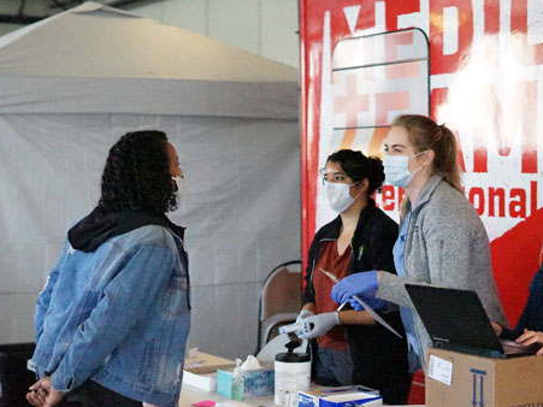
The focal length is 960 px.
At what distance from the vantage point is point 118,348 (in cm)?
249

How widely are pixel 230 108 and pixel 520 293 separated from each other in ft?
12.9

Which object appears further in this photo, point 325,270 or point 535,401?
point 325,270

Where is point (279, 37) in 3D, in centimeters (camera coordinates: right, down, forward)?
(10, -190, 1104)

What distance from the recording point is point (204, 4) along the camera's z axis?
12458mm

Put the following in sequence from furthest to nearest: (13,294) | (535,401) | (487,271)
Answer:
(13,294) > (487,271) > (535,401)

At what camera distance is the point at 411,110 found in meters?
3.62

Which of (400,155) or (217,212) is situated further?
(217,212)

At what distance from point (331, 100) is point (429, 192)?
3.65 feet

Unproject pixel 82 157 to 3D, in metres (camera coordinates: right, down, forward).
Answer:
(-1.32, -0.32, 6.64)

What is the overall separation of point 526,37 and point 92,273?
1684 millimetres

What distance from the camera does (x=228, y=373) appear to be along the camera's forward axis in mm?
3298

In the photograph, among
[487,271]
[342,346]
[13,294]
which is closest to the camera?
[487,271]

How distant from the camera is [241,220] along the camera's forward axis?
7133 millimetres

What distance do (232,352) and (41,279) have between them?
1.57m

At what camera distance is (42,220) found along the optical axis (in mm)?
6555

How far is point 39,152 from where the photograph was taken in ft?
21.3

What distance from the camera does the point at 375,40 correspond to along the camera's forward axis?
3797mm

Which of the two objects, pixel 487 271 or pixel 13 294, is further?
pixel 13 294

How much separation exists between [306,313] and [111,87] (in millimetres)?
3439

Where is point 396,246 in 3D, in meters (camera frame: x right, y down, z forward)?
(0.42, 0.14, 3.18)

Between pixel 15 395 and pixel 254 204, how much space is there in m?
2.24

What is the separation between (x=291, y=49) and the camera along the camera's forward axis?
10821 millimetres
